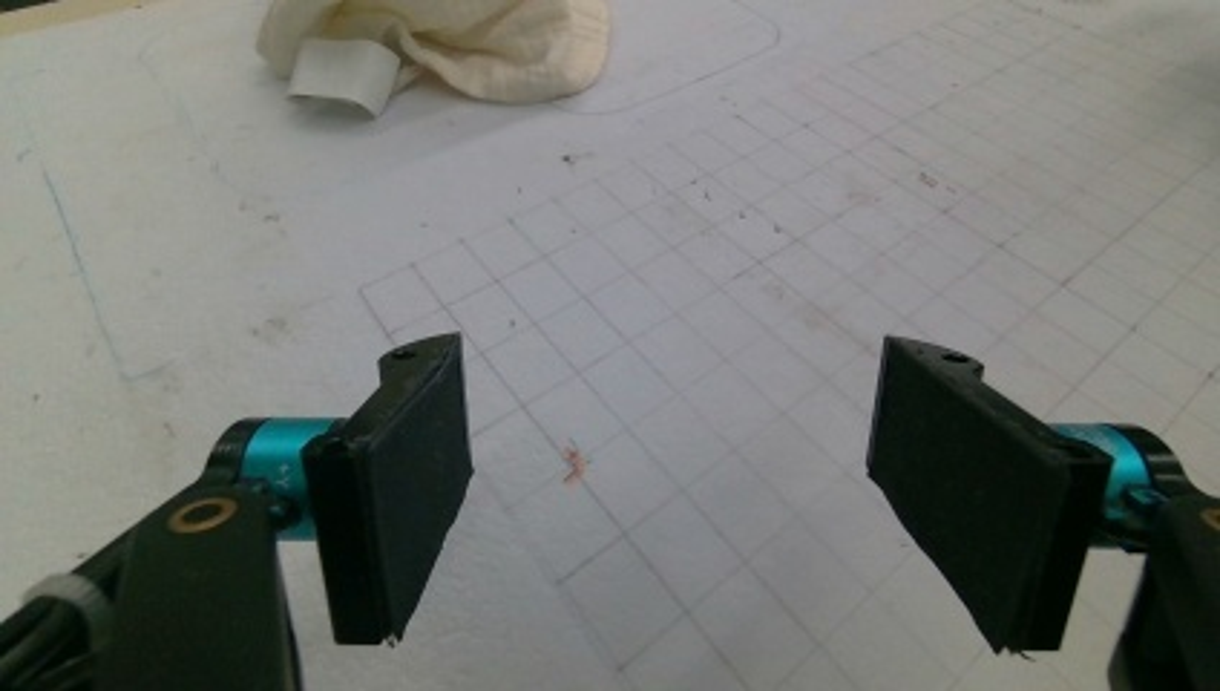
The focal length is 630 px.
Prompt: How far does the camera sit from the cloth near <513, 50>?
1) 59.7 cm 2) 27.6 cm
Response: 2

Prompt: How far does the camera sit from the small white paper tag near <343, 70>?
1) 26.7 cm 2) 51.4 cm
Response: 1

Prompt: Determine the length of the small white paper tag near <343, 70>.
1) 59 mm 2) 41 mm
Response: 2

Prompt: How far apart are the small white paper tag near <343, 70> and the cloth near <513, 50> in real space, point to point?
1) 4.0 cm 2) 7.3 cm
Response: 2

